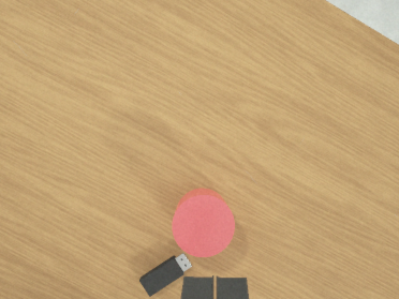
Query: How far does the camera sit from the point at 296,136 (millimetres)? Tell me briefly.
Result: The estimated depth of the point at 296,136 from the camera is 273 mm.
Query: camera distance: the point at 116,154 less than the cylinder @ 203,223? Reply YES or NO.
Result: NO
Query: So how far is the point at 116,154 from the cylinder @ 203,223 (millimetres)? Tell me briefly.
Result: Straight-line distance, the point at 116,154 to the cylinder @ 203,223: 102 mm.
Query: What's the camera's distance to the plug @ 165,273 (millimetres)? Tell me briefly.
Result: From the lens, the plug @ 165,273 is about 260 mm away.
